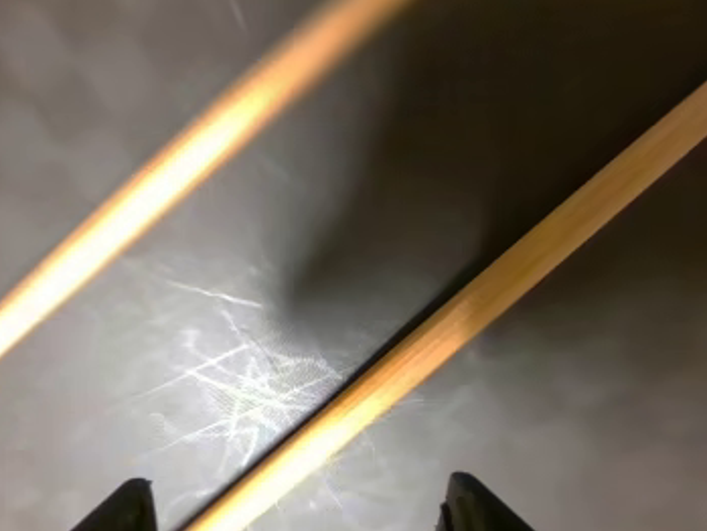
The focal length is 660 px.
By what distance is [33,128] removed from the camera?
122mm

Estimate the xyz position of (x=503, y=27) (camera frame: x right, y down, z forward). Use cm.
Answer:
(2.4, -3.8, 11.0)

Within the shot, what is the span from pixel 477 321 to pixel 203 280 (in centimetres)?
5.2

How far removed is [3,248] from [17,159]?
0.063 feet

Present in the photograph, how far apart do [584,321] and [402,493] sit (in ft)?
0.164

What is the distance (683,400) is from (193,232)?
9.5 cm

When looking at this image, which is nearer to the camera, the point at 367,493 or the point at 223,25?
the point at 223,25

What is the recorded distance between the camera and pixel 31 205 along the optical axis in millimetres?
126

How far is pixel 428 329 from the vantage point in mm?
124

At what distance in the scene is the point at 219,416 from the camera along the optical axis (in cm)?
13.4

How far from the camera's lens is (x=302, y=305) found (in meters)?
0.126

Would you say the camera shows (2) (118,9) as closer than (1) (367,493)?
Yes

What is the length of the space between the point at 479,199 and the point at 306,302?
1.44 inches

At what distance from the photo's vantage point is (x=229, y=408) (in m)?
0.133

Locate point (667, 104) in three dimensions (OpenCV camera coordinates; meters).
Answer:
(0.050, -0.026, 0.111)

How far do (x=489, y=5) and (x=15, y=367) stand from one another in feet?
0.387

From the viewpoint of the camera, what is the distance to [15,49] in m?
0.118

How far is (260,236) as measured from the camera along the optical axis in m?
0.123

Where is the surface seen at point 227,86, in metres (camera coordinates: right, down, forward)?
(-0.022, -0.032, 0.116)

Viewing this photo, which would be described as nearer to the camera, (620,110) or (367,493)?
(620,110)

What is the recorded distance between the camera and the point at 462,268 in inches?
4.77
